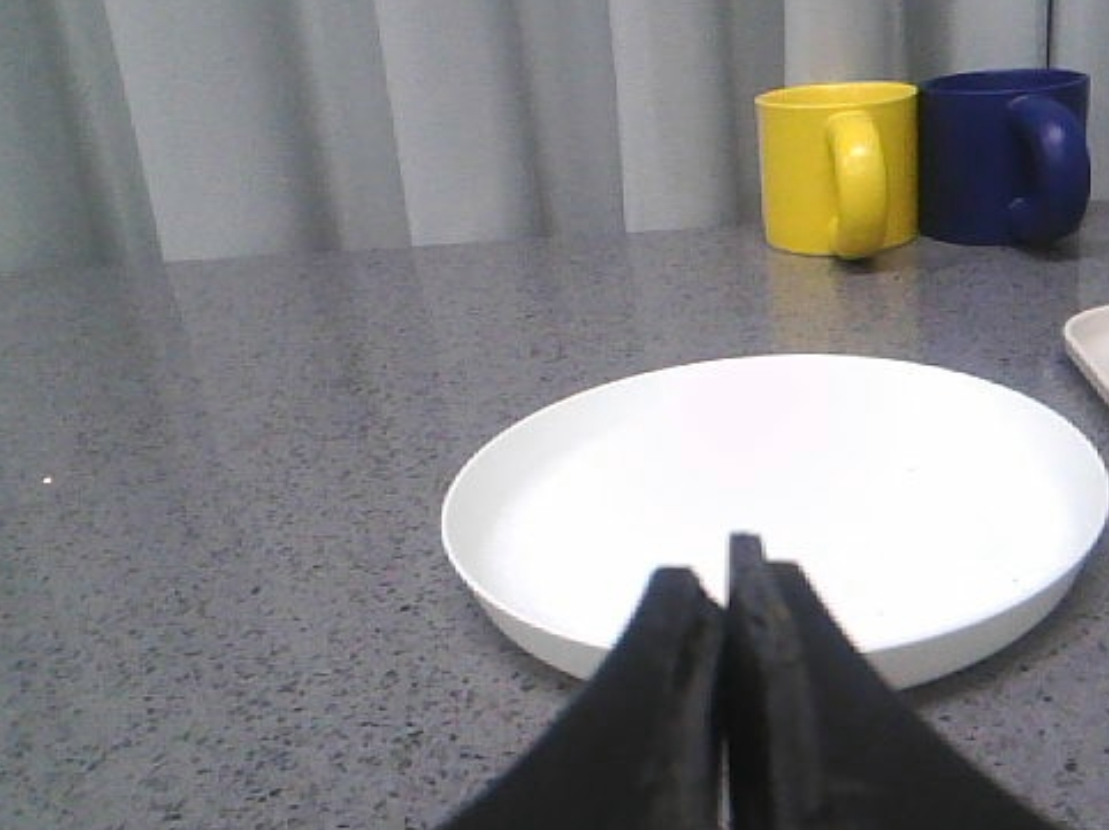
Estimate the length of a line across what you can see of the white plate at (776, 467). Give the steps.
Actual size ~ 17.6 cm
Edge pixels: (443, 509), (1105, 528)
Size in pixels = sqrt((1105 - 443)**2 + (528 - 509)**2) = 662 px
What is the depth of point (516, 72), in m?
0.691
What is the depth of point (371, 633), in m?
0.298
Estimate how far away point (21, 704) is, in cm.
28.1
